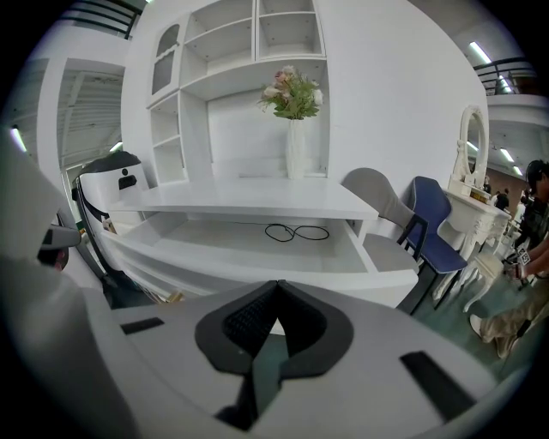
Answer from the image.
depth from camera for the vase at pixel column 293, row 148
I need it in cm.
approx. 40.5 centimetres
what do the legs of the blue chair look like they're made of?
they look like they're made of dark metal.
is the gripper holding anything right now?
no, there's nothing between its jaws.
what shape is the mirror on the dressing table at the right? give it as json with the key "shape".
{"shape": "oval"}
Now determine: the spot at column 380, row 191 or the spot at column 175, row 238, which is farther from the camera?
the spot at column 380, row 191
